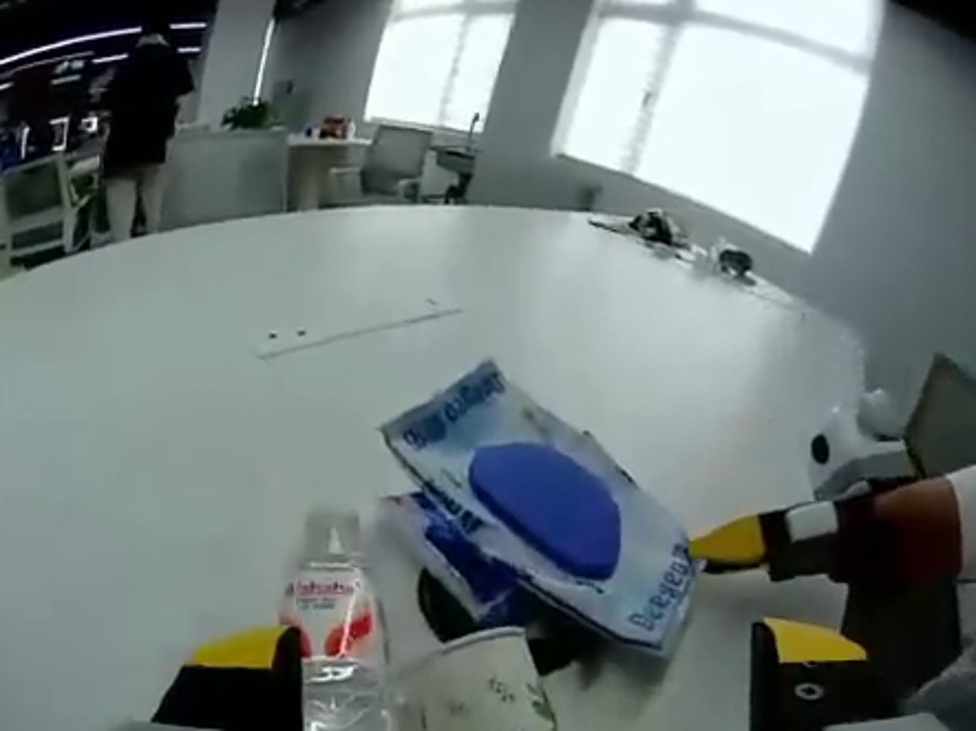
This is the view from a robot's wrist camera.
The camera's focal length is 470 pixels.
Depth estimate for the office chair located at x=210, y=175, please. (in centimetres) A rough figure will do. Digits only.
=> 109
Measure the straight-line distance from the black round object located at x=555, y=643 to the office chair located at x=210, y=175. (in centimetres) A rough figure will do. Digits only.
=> 164
